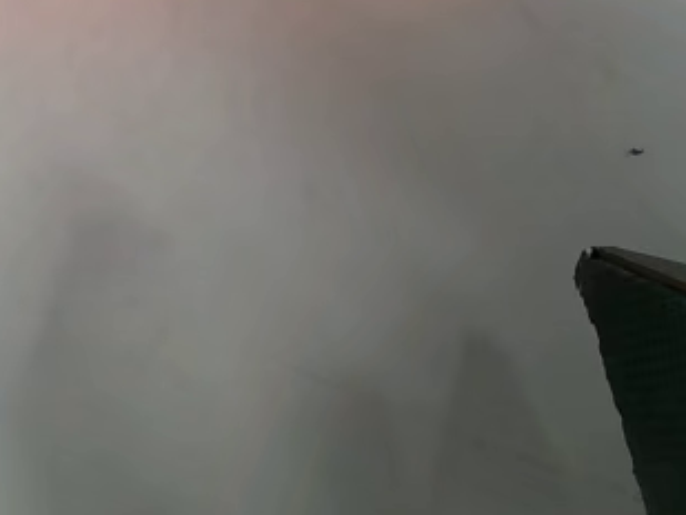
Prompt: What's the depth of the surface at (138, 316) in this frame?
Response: It's roughly 4.6 in from the lens.

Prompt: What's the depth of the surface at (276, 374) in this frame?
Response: It's roughly 4.6 in from the lens.

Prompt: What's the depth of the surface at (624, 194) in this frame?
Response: It's roughly 5.2 in from the lens.

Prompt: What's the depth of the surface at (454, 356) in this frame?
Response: It's roughly 4.6 in from the lens.

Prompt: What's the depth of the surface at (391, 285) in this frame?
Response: It's roughly 4.8 in from the lens.

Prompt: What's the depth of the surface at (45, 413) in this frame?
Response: It's roughly 4.2 in from the lens.

